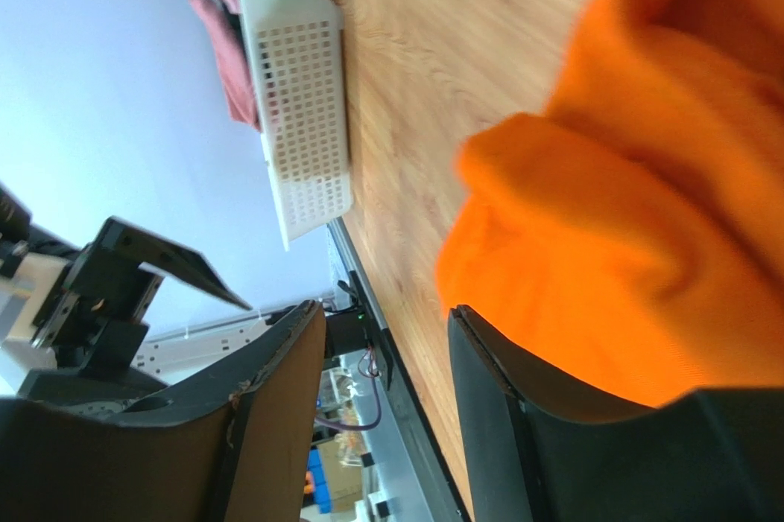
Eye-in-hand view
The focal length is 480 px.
<question>Distance the end effector must still advance to come level with the orange cloth @ <655, 252>?</question>
<answer>1.3 cm.</answer>
<question>how much left or right till im lined up with the orange cloth @ <655, 252>
Options: right 8.4 cm | left 8.4 cm</question>
<answer>right 8.4 cm</answer>
